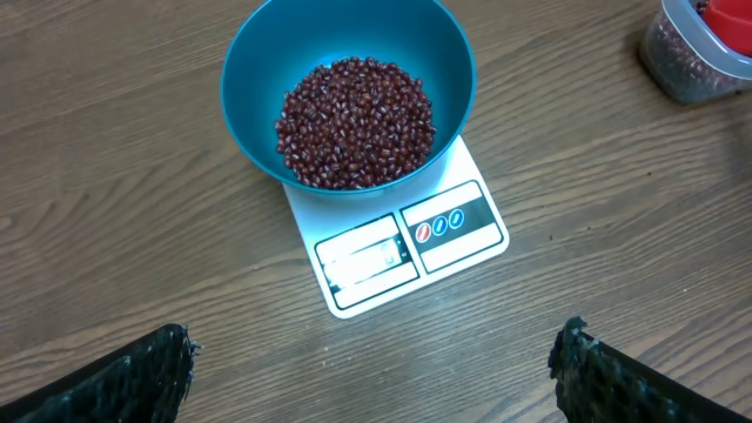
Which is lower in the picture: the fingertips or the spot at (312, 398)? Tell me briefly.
In the picture, the spot at (312, 398) appears lower than the fingertips.
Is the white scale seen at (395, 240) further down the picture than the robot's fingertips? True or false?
False.
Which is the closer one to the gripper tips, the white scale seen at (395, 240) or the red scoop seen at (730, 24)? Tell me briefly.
Closest is the white scale.
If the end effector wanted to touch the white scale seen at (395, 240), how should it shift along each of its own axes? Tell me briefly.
You'd move 1.4 cm right, 7.9 cm down and 19.0 cm forward.
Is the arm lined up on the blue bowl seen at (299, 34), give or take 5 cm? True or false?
False.
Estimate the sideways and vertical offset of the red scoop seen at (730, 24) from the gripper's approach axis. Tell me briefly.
Move 28.0 cm right and 7.4 cm up.
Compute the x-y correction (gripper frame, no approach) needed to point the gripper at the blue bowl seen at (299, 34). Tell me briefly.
It's 6.1 cm left and 6.6 cm up.
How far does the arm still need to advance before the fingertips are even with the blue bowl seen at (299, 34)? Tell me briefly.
Around 25.6 cm forward.
